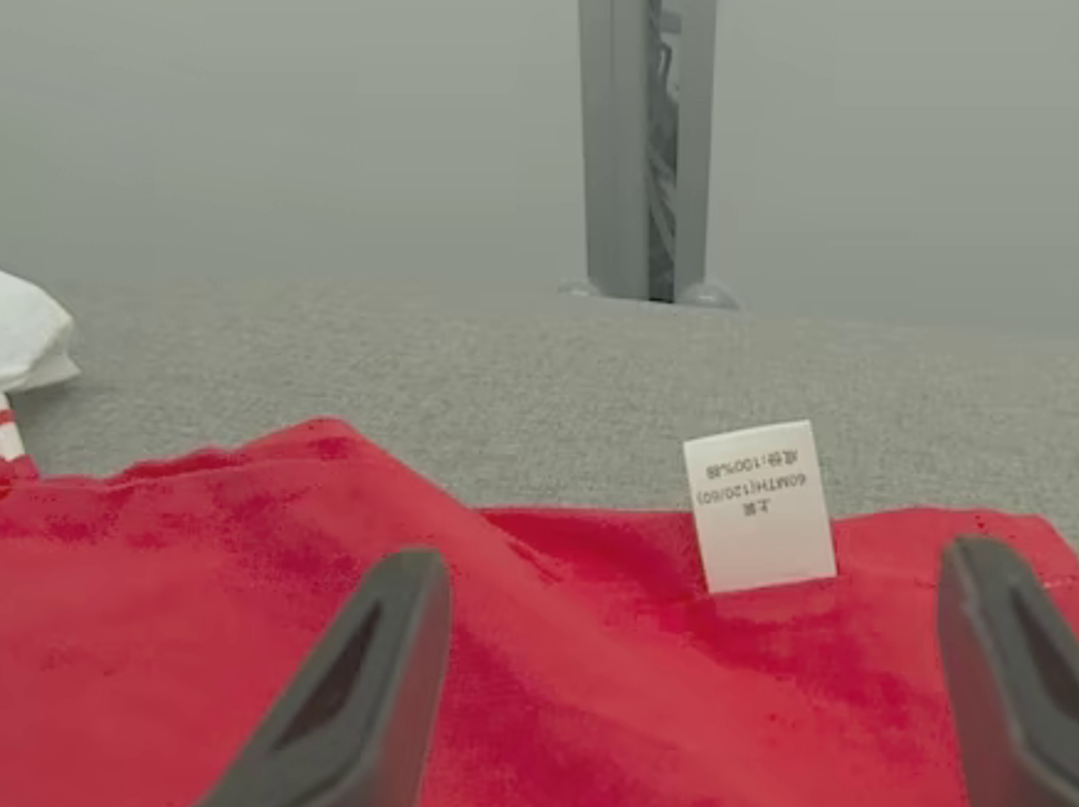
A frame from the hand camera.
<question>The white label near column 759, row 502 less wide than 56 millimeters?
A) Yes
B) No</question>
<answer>A</answer>
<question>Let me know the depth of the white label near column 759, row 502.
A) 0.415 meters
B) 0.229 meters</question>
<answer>B</answer>
